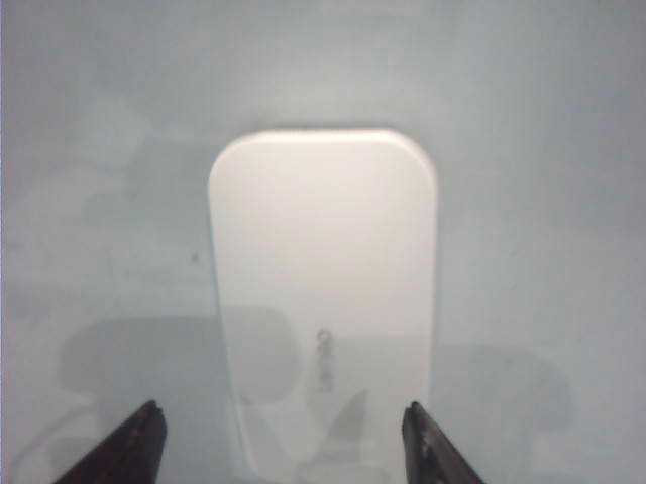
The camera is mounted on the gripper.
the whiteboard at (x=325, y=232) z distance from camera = 5.6 inches.
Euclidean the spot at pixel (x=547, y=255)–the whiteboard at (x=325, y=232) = 2.9 inches.
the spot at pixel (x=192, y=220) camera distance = 6.1 inches.
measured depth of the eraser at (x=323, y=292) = 6.0 inches.
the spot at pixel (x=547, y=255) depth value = 5.9 inches.
